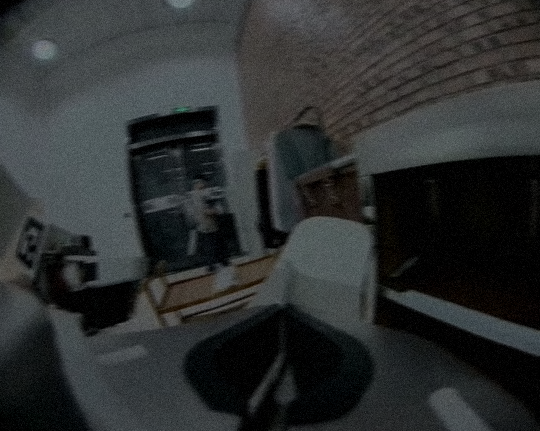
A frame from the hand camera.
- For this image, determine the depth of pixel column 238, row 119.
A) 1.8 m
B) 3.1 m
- B
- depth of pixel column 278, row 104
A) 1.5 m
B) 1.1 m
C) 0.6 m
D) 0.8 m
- A
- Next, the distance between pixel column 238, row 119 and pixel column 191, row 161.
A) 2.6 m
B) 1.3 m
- B
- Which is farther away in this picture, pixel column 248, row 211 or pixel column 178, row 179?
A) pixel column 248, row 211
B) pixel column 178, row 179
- B
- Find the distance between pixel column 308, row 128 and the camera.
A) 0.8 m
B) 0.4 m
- A
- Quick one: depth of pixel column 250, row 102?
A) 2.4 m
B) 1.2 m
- A
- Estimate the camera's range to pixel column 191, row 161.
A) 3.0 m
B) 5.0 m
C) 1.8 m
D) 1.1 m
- A
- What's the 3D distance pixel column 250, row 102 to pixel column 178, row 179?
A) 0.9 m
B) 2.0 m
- B
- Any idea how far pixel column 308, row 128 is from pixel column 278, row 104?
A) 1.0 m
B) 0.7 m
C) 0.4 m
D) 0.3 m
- A
